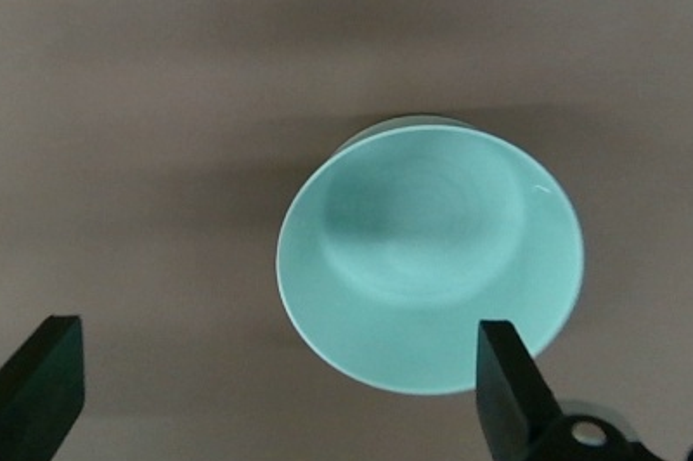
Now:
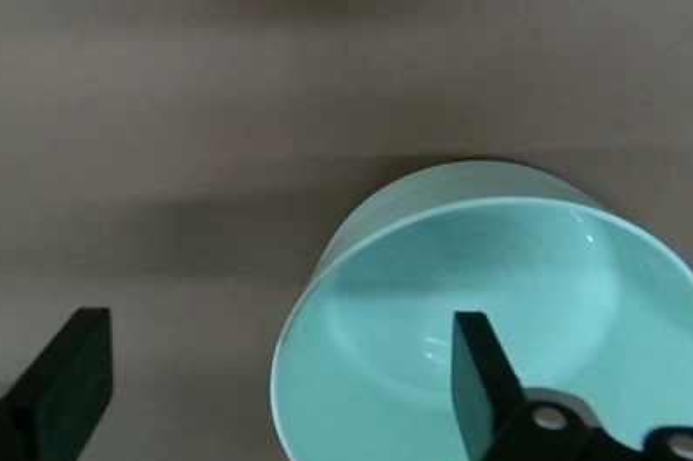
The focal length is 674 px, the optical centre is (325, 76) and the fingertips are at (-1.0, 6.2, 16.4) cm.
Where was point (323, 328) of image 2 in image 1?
[312, 239]
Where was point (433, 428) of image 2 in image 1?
[398, 319]
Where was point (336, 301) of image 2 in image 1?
[321, 221]
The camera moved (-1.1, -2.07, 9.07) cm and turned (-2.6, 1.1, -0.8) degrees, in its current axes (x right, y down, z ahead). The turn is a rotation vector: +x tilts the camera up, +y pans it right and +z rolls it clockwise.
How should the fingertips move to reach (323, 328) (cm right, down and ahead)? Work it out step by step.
In image 1: (312, 239)
Lens distortion: small
Without the rotation = (312, 239) rotated by (2.6, -1.1, 0.8) degrees = (297, 207)
Shift in y = 207 - 328 = -121 px
Pixels from centre = 207 - 76 = 131 px
Depth = (focal length * move down - pixels from centre * move ahead) / shift = (674 * (-2.07) - 131 * 9.07) / (-121) = (-1395.18 - 1188.17) / (-121) = -2583.35 / (-121) = 21.3 cm
Right of the camera = (x - centre x) * depth / focal length = (323 - 325) * 21.3 / 674 = -0.1 cm
Down from the camera = (y - centre y) * depth / focal length = (328 - 76) * 21.3 / 674 = 8.0 cm
Offset = (right, down, depth) - fingertips = (-0.1, 8.0, 21.3) - (-1.0, 6.2, 16.4) = (0.9, 1.8, 4.9) cm
Between the fingers? no
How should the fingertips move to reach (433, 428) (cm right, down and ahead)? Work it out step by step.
In image 1: (398, 319)
Lens distortion: small
Without the rotation = (398, 319) rotated by (2.6, -1.1, 0.8) degrees = (381, 285)
Shift in y = 285 - 428 = -143 px
Pixels from centre = 285 - 76 = 209 px
Depth = (focal length * move down - pixels from centre * move ahead) / shift = (674 * (-2.07) - 209 * 9.07) / (-143) = (-1395.18 - 1895.63) / (-143) = -3290.81 / (-143) = 23.0 cm
Right of the camera = (x - centre x) * depth / focal length = (433 - 325) * 23.0 / 674 = 3.7 cm
Down from the camera = (y - centre y) * depth / focal length = (428 - 76) * 23.0 / 674 = 12.0 cm
Offset = (right, down, depth) - fingertips = (3.7, 12.0, 23.0) - (-1.0, 6.2, 16.4) = (4.7, 5.8, 6.6) cm
Between the fingers? no
